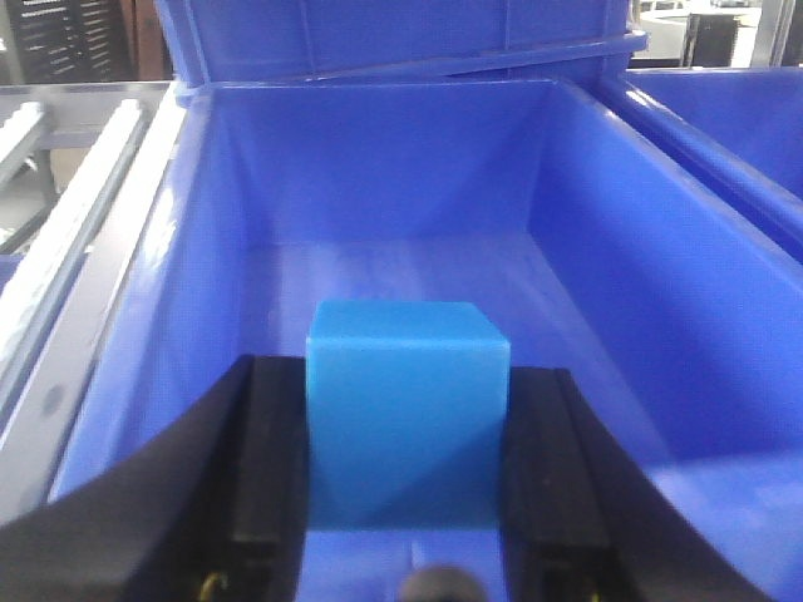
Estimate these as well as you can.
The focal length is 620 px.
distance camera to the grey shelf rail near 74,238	70.5cm
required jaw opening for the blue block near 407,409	3.2cm
